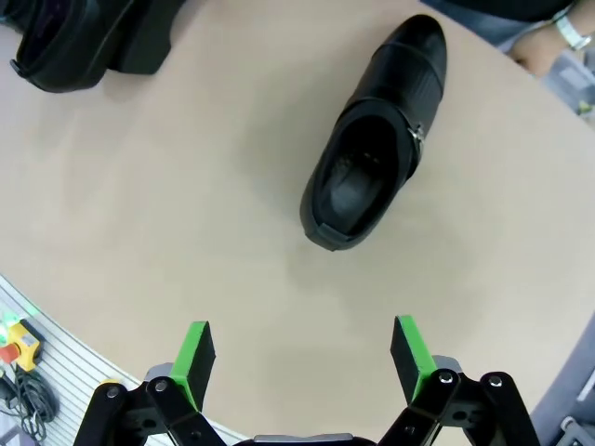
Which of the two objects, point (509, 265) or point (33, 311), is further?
point (33, 311)

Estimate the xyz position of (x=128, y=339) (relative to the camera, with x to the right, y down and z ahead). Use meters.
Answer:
(-0.222, 0.146, 0.389)

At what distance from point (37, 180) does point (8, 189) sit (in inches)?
2.95

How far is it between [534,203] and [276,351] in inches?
14.20

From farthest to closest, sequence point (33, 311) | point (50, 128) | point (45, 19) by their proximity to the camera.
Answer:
1. point (33, 311)
2. point (50, 128)
3. point (45, 19)

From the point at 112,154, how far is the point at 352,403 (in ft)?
1.402

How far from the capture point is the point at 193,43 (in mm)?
340

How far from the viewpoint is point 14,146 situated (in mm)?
367

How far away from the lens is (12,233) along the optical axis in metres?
0.382

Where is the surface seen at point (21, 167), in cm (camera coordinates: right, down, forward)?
(-40.4, -8.9, 37.0)

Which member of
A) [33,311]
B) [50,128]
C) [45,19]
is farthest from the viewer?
[33,311]

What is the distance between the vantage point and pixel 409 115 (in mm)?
260

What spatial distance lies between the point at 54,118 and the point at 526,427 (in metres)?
0.534

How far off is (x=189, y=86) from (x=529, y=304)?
0.494 m

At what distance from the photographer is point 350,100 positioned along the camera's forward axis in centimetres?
26.7

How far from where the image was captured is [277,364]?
0.381 metres

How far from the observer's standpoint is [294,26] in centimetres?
33.3

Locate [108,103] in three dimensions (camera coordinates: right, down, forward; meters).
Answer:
(-0.236, -0.155, 0.354)

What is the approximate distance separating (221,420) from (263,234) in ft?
0.860

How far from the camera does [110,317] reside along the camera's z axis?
15.22 inches

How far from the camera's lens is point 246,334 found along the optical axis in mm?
378

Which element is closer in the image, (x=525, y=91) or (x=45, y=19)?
(x=45, y=19)
